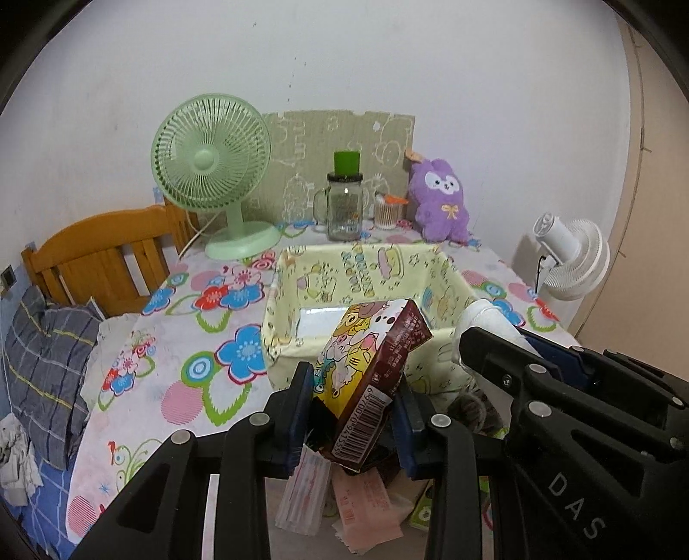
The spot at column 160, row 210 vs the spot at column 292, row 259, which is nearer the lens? The spot at column 292, row 259
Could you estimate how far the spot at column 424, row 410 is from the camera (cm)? About 8.2 cm
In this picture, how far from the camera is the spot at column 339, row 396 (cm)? About 9.4 cm
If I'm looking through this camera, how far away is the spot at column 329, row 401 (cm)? About 9.6 cm
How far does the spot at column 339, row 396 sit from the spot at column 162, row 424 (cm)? About 24.1 cm
